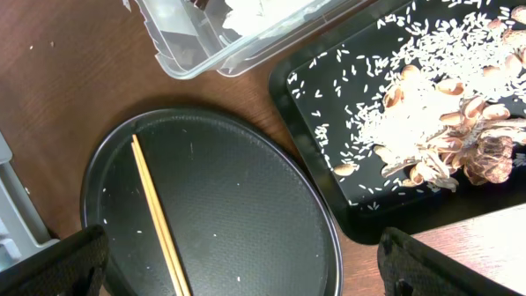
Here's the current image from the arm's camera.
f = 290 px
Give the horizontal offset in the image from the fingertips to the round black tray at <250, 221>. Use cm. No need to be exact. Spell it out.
One centimetre right.

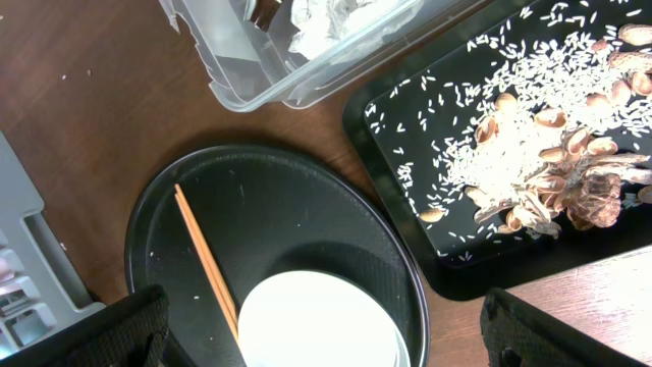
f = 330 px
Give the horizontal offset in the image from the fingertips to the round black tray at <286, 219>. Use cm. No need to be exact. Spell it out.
Four centimetres left.

